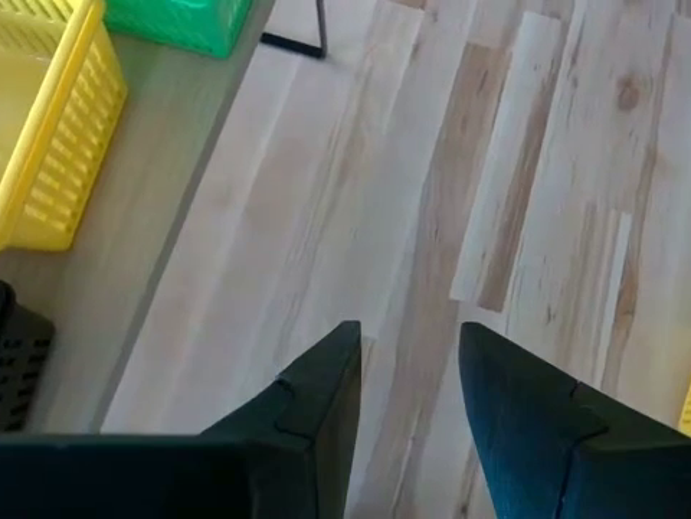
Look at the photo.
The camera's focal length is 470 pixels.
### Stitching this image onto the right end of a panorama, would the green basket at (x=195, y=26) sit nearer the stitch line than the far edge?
yes

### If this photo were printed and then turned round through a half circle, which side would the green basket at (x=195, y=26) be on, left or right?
right

